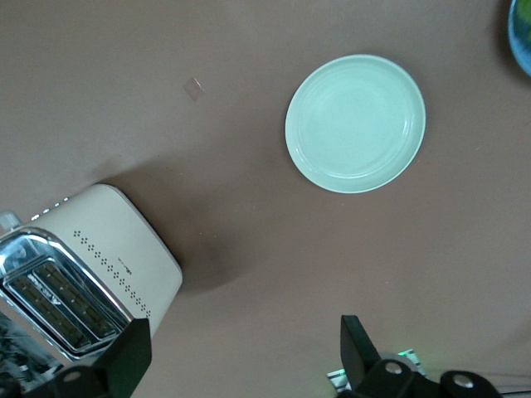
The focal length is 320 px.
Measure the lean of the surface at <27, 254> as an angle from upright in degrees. 88 deg.
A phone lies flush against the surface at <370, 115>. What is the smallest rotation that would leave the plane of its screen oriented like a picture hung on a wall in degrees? 88 deg.
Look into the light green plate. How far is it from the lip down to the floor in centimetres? 1.7 centimetres.
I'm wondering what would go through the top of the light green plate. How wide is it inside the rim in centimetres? 18.9 centimetres.
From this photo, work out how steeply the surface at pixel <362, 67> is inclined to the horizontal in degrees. 23 deg.
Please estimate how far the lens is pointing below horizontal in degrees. 65 deg.
